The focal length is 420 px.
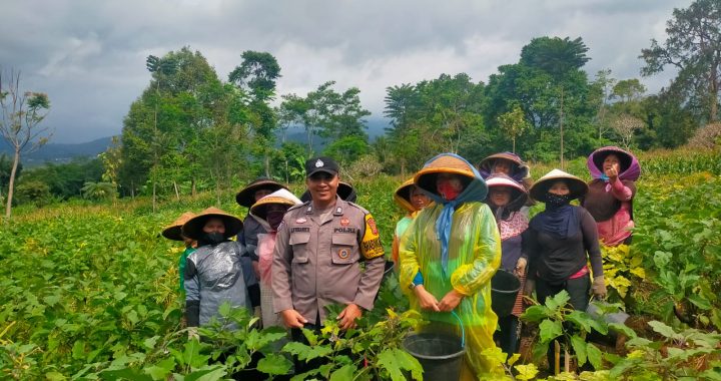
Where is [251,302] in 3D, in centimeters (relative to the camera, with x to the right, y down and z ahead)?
(-75, 77, 293)

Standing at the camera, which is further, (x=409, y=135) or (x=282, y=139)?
(x=282, y=139)

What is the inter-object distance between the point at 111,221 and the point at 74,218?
451cm

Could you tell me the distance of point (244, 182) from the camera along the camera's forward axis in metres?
27.2

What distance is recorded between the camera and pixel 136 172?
32906 mm

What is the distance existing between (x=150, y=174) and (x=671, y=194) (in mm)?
24043

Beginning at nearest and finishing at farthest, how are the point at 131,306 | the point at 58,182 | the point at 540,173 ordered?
the point at 131,306
the point at 540,173
the point at 58,182

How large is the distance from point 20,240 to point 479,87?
59.9 m

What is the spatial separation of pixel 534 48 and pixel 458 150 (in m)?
14.0

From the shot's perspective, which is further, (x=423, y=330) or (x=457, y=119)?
(x=457, y=119)

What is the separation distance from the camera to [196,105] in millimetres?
26500

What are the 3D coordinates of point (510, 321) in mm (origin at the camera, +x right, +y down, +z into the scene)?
(1050, 916, 2971)

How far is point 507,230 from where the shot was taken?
3264mm

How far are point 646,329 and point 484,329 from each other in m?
2.08

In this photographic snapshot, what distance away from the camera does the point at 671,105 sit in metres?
30.1

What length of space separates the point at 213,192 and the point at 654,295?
26.5 meters

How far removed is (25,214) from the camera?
2069 centimetres

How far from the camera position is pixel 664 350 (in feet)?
9.04

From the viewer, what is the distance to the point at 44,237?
7.62 meters

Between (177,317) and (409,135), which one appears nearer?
(177,317)

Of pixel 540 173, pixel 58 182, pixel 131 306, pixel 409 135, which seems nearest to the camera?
pixel 131 306

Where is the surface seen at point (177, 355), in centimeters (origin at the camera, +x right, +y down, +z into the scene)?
(-68, 62, 159)

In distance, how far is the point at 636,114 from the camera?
32.4 m
